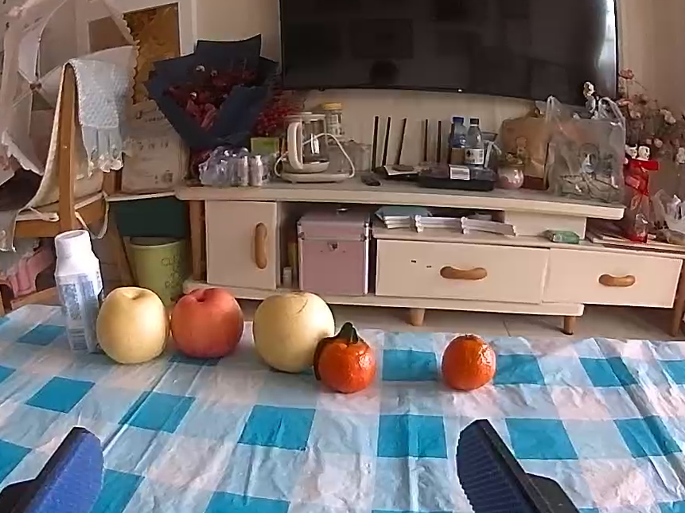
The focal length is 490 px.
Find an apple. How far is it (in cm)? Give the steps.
Location: (133, 315)
Endpoints: (132, 287), (132, 363)
Span in the image = 363 - 287 = 76 px
Real span ≈ 8.0 cm
Distance from the camera = focal length · real span / span in the image = 490 · 8.0 / 76 = 51.6 cm
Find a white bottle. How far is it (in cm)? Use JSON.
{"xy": [79, 283], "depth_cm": 49.3}
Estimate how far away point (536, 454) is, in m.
0.334
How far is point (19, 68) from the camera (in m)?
1.258
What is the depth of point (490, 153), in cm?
148.8
